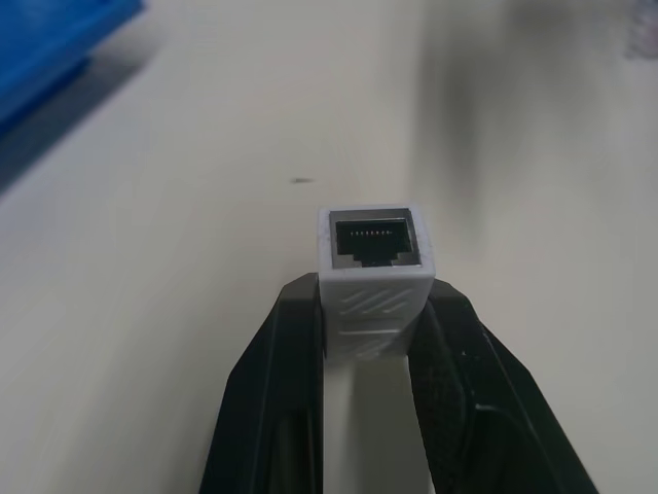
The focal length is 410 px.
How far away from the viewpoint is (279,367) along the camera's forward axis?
64 millimetres

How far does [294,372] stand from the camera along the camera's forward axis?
63 mm

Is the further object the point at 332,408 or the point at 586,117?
the point at 586,117

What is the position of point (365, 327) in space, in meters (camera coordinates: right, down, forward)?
(0.008, 0.016, 0.083)

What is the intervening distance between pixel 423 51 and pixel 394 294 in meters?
0.15

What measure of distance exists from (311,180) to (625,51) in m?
0.17

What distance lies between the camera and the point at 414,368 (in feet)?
0.27

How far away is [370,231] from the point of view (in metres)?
0.08

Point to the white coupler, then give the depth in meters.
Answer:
(372,270), 0.074 meters

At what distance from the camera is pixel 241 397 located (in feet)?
0.20

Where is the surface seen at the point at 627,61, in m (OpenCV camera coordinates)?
(0.140, -0.088, 0.188)

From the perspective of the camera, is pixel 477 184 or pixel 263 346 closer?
pixel 263 346

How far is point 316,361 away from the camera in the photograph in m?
0.07

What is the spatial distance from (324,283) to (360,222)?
0.047 ft

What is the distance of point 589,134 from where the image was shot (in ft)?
0.52

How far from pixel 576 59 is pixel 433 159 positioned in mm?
104

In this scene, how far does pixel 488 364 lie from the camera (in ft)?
0.21

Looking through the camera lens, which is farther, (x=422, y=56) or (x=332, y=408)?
(x=422, y=56)
